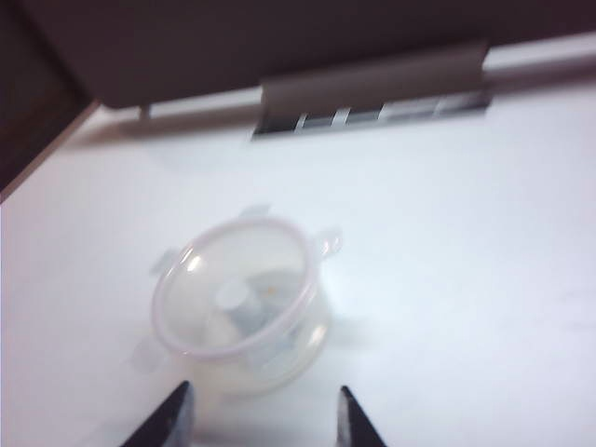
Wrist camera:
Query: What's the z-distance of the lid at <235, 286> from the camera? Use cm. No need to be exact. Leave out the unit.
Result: 39
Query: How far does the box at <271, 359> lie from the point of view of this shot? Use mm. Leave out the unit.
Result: 402
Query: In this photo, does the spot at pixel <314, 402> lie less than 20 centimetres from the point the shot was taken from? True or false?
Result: false
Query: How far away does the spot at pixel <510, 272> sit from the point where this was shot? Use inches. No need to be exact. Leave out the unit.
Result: 15
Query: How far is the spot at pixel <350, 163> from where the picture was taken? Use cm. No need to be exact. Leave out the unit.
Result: 58
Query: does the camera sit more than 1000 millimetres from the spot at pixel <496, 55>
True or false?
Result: false
